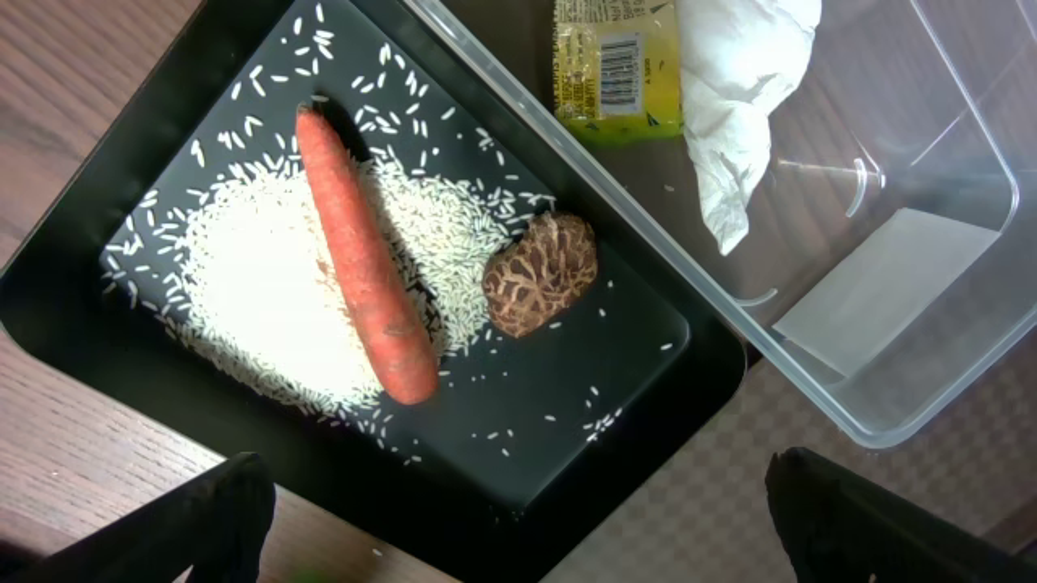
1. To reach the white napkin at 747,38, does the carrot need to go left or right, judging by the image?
Right.
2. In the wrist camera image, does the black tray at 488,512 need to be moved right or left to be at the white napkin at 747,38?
Right.
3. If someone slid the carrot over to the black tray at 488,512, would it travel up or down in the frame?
Down.
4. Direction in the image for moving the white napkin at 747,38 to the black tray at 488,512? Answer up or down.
Down.
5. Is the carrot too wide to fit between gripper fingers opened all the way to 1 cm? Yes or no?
Yes.
